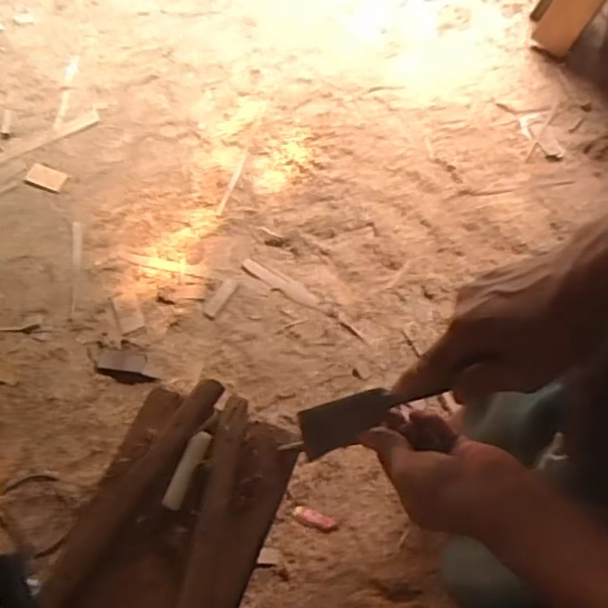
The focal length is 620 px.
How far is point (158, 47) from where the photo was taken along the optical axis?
65.75 inches

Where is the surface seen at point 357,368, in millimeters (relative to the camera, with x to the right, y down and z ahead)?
(113, 136, 1292)

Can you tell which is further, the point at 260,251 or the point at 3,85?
the point at 3,85

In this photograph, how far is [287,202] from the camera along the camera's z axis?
148.0cm

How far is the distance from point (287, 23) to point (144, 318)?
933 millimetres

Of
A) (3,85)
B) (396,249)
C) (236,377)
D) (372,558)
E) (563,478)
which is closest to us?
(563,478)

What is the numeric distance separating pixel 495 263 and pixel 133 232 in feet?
2.761

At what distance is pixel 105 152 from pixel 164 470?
46.57 inches

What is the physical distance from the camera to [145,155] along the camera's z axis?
5.019 ft

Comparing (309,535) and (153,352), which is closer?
(309,535)

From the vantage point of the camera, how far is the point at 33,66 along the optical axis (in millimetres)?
1624

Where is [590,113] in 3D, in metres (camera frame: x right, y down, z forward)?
(0.710, -0.473, 1.528)

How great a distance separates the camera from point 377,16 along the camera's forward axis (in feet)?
5.560

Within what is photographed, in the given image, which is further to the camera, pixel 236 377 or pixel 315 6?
pixel 315 6

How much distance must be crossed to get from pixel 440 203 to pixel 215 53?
74.2cm

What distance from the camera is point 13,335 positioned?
1.312 meters

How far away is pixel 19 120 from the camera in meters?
1.555

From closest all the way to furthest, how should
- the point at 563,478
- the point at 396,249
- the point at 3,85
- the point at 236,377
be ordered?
1. the point at 563,478
2. the point at 236,377
3. the point at 396,249
4. the point at 3,85

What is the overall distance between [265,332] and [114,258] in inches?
15.67

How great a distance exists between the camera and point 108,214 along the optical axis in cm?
146.5

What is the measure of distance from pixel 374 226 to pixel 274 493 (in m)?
0.989

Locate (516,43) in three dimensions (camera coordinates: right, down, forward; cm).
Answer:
(56.7, -69.3, 164.2)

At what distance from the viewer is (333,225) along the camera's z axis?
1.460 m
